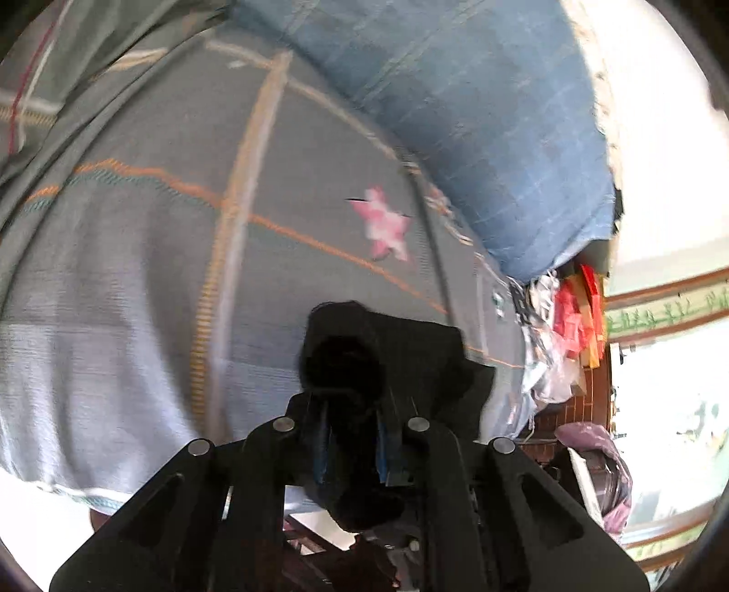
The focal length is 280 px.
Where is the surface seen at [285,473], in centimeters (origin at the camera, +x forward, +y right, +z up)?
(6.9, -1.9, -5.1)

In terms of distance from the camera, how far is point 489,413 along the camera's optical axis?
18.10 inches

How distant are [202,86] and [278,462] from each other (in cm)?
26.9

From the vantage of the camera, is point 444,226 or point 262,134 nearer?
point 262,134

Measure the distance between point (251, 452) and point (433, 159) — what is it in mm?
511

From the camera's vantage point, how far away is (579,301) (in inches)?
28.40

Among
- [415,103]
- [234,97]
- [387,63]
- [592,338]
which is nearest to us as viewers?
[234,97]

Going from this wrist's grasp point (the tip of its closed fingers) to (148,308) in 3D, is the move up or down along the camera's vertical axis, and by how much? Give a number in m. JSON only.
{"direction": "up", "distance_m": 0.029}

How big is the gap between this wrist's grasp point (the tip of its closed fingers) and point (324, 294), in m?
0.101

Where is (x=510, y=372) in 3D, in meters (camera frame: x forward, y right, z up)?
(0.579, 0.380, -0.178)

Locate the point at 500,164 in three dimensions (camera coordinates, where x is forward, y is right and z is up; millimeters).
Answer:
(441, 285, 258)

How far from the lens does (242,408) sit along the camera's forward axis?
160 mm

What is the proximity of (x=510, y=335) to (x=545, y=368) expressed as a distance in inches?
9.86

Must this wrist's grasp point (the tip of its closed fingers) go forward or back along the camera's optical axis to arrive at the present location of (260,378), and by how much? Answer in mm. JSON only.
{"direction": "forward", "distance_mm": 43}

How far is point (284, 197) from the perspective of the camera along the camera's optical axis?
8.26 inches

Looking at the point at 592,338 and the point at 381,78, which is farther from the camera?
the point at 592,338

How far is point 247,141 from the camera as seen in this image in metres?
0.191

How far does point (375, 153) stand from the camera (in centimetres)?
32.1

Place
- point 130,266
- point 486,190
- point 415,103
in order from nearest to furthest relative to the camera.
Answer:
1. point 130,266
2. point 415,103
3. point 486,190

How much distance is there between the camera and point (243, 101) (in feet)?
0.633

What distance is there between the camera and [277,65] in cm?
23.3

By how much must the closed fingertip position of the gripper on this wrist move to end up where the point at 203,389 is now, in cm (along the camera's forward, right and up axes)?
(1.4, -8.8, -1.9)

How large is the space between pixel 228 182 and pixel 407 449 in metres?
0.195

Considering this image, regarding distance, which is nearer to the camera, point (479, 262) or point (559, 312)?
point (479, 262)

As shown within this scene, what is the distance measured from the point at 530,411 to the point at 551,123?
2.655 feet

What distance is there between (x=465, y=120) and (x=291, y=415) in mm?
481

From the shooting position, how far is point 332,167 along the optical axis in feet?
0.841
